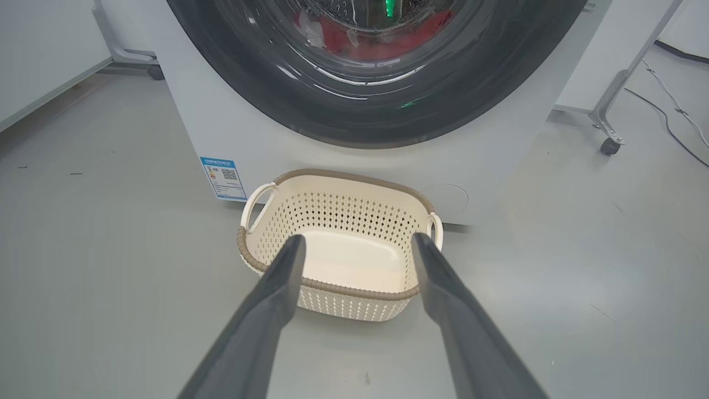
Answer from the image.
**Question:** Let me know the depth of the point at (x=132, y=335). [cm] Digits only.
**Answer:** 34.5

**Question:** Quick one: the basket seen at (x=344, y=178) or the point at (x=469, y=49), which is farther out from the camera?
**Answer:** basket seen at (x=344, y=178)

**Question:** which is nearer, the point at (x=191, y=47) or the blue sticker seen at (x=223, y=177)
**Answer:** point at (x=191, y=47)

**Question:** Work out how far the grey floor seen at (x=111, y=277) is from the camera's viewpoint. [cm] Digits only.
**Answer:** 38.5

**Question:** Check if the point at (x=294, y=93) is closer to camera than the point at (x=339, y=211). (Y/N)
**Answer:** Y

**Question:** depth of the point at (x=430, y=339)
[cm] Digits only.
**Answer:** 41.5

